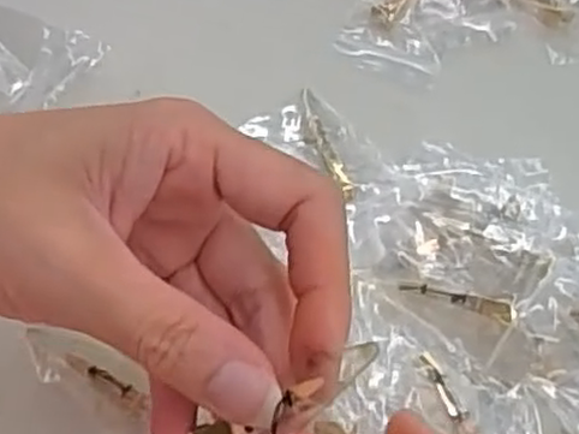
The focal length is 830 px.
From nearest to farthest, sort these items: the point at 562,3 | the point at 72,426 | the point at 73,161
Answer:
the point at 73,161 → the point at 72,426 → the point at 562,3

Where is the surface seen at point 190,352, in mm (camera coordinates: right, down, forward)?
(-23, 32, 200)

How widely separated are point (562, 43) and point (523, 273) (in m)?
0.132

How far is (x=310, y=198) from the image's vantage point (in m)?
0.204

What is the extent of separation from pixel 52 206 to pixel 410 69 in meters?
0.204

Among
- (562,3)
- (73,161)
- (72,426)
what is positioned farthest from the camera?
(562,3)

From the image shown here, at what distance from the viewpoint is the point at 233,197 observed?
0.212 metres

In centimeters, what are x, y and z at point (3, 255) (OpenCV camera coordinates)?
(-6.5, 0.8, 19.2)

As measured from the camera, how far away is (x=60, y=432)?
10.99 inches

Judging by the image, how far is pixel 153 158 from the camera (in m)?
0.206

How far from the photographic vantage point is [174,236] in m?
0.229

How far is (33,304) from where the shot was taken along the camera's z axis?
0.196 m

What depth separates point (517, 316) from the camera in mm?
287

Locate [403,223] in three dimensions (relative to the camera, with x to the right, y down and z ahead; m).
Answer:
(0.043, 0.002, 0.312)

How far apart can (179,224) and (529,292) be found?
5.30 inches

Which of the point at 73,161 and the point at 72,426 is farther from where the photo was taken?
the point at 72,426

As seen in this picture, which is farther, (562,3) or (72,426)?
(562,3)

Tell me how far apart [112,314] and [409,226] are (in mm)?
145

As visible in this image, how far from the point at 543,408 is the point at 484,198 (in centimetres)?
8.4

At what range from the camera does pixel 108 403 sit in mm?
283

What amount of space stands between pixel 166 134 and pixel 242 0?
0.655 ft

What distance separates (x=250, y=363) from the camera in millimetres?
204
